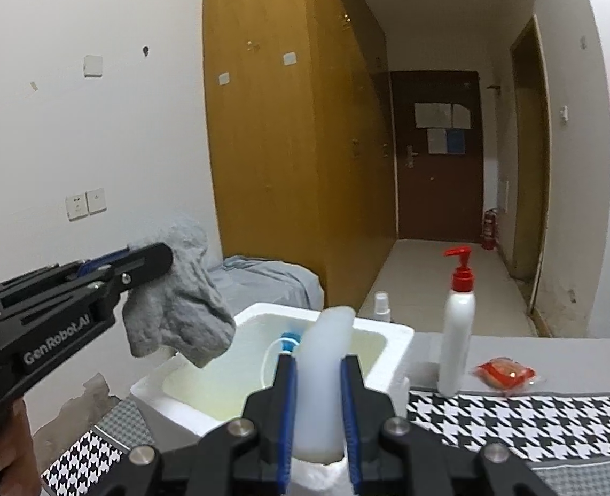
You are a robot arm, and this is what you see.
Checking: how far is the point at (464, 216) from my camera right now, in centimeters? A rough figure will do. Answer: It's about 354 centimeters away.
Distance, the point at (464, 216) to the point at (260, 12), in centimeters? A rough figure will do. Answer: Somewhere around 317 centimeters.
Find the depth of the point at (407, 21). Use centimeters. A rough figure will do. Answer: It's roughly 287 centimeters from the lens.
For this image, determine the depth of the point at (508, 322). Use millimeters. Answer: The camera is 1849 millimeters from the point at (508, 322).
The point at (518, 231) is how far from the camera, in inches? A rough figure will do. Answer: Somewhere near 93 inches.
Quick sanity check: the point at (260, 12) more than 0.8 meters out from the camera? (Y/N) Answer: Y.
